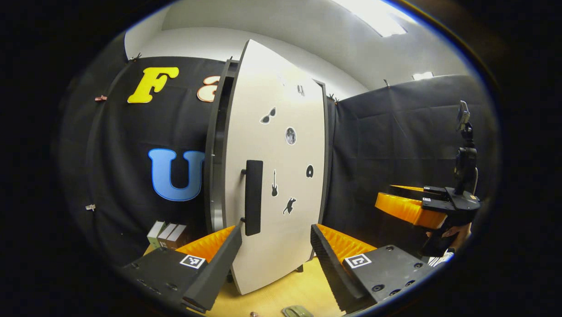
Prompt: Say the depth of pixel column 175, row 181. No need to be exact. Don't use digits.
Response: twenty-six inches

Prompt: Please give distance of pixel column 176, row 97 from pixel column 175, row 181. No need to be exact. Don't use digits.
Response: twenty-two inches

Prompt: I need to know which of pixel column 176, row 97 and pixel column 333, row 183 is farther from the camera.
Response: pixel column 333, row 183

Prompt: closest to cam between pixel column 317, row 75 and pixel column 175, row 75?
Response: pixel column 175, row 75

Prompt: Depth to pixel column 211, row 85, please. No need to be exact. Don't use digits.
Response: thirty inches

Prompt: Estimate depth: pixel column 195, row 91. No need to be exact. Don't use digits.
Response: twenty-eight inches

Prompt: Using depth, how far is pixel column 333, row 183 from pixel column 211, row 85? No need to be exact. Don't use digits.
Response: fifty-one inches

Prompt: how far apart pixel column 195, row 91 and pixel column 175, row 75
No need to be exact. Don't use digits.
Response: eight inches

